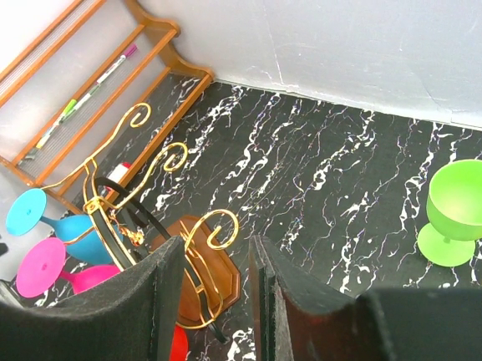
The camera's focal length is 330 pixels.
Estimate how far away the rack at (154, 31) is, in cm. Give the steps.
True size ≈ 49.1 cm
Edge pixels: (16, 174), (172, 22)
Size in pixels = √((172 − 16)² + (174 − 22)²) = 218 px
Depth = focal length × true size / size in pixels = 330 × 49.1 / 218 = 74.3 cm
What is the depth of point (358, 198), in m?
0.576
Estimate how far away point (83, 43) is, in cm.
76.3
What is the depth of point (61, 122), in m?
0.748
